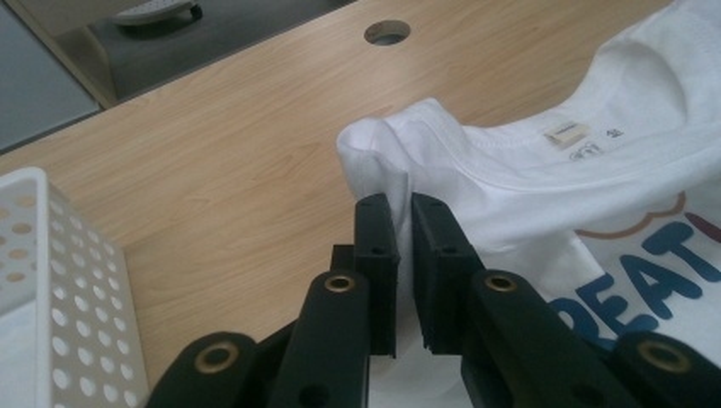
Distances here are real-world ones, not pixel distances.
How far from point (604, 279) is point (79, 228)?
310 mm

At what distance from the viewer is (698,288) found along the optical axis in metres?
0.201

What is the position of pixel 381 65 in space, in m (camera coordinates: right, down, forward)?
(0.020, -0.135, 0.359)

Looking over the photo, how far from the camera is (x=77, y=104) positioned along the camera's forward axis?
128.0 cm

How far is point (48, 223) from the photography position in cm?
18.5

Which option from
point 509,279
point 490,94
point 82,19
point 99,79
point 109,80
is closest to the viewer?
point 509,279

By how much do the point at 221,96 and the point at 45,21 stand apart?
1217 millimetres

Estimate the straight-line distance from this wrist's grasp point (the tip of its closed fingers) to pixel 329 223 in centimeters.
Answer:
15.0

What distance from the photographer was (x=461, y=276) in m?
0.076

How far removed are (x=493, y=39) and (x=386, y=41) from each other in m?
0.108

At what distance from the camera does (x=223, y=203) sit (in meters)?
0.285

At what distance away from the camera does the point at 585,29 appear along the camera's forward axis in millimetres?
347

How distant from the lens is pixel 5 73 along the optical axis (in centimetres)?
112.8

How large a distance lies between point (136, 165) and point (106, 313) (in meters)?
0.164

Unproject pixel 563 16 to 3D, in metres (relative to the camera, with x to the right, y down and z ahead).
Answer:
(0.201, -0.187, 0.364)

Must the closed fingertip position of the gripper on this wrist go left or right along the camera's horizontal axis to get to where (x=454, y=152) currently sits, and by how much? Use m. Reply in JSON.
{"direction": "right", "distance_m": 0.025}

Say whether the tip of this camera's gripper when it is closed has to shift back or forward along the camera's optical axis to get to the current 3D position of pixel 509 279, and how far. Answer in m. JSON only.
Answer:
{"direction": "back", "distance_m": 0.043}

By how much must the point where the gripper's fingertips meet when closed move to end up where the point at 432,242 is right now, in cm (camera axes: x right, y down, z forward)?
(0.6, 0.1, -3.3)

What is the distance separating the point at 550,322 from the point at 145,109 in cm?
41.7

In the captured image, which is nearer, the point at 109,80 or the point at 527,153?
the point at 527,153

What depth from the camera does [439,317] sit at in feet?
0.255

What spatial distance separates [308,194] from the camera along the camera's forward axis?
27.8 centimetres

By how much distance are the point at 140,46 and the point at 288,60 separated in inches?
67.00

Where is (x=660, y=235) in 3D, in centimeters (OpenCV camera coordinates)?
(18.0, 1.9, 22.0)

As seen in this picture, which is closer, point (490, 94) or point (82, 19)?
point (490, 94)

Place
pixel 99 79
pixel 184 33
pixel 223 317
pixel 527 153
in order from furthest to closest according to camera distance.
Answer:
pixel 184 33, pixel 99 79, pixel 223 317, pixel 527 153

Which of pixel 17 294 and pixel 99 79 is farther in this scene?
pixel 99 79
